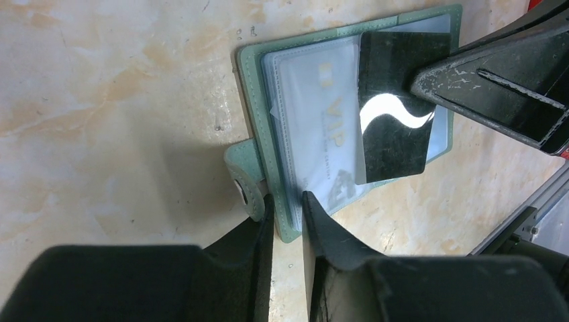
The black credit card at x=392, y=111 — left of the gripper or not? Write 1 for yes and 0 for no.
0
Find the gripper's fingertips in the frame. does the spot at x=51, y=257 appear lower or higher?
lower
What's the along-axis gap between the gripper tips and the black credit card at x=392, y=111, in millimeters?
51
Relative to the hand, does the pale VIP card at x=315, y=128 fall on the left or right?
right
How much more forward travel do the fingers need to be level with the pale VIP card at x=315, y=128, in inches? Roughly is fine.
1
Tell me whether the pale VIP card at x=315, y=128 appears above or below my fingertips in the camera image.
above
